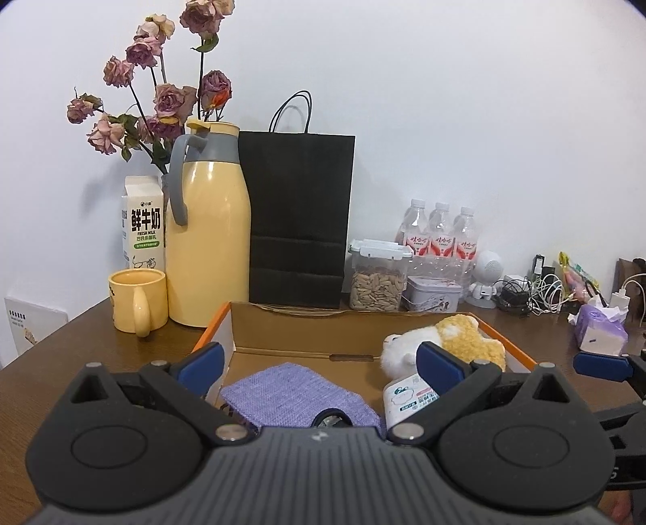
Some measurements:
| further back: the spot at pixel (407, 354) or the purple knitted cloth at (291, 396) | The spot at pixel (407, 354) |
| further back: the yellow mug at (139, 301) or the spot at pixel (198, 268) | The spot at pixel (198, 268) |
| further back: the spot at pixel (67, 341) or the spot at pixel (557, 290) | The spot at pixel (557, 290) |
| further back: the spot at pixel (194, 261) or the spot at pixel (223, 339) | The spot at pixel (194, 261) |
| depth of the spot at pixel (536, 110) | 58.4 centimeters |
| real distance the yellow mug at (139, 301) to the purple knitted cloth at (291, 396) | 24.3 centimeters |
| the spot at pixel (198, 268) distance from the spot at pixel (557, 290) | 81.7 centimeters |
